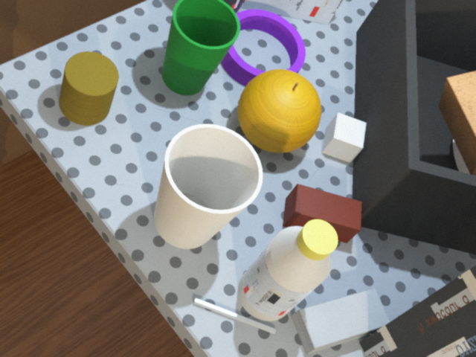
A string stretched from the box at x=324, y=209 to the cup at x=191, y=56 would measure 193 mm.
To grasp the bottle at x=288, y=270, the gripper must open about 52 mm.
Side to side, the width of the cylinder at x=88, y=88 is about 48 mm.
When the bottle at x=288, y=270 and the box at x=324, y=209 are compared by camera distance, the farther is the box.
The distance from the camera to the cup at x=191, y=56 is 719 mm.
